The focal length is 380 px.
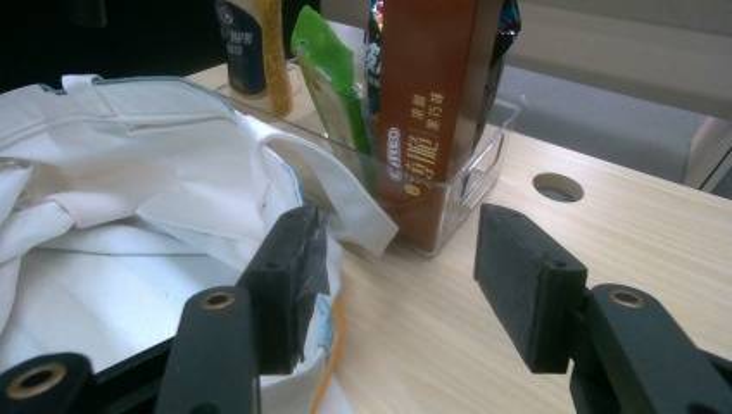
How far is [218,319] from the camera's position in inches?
2.41

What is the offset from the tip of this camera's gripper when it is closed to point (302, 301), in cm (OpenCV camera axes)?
(-2.2, 1.3, -3.2)

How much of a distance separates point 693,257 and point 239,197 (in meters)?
0.389

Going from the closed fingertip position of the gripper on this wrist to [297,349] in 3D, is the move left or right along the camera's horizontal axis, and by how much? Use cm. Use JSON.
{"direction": "left", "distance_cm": 2.3}

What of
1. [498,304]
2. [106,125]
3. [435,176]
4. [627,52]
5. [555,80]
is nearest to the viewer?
[498,304]

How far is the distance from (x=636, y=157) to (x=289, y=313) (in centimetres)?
198.4

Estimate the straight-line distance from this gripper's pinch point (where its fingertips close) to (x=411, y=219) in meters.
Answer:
0.181

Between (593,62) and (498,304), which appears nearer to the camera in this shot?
(498,304)

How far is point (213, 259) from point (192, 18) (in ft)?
4.191

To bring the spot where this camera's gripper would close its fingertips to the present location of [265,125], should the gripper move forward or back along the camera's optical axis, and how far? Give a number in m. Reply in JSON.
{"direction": "forward", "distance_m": 0.066}

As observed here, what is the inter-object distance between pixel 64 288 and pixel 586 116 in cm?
217.6

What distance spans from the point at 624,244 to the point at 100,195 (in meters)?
0.447

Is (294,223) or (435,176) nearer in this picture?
(294,223)

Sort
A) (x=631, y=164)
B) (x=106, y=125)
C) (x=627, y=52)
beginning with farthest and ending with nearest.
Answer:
1. (x=631, y=164)
2. (x=627, y=52)
3. (x=106, y=125)

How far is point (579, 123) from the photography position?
1.851m

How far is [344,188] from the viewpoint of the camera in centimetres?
20.5

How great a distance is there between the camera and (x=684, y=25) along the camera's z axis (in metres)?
1.138

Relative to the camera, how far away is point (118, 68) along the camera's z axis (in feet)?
3.686

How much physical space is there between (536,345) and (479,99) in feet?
0.669

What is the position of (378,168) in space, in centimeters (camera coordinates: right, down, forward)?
(1.0, -2.9, 27.6)

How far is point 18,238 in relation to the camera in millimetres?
265

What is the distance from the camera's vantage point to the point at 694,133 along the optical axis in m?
1.799

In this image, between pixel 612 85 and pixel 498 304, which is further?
pixel 612 85

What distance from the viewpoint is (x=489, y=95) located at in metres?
0.286

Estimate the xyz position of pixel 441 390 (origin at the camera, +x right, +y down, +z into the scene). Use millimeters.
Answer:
(46, 112, 230)

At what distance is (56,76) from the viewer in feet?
3.253

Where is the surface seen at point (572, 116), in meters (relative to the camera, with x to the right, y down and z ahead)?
(1.051, -0.465, 1.900)
